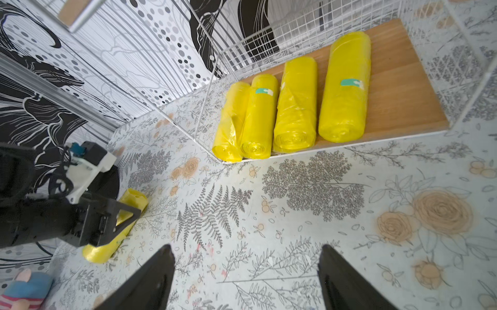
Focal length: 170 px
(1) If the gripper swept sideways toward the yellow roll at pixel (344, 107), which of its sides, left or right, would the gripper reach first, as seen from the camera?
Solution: left
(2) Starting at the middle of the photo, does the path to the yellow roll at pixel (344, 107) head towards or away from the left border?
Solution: away from
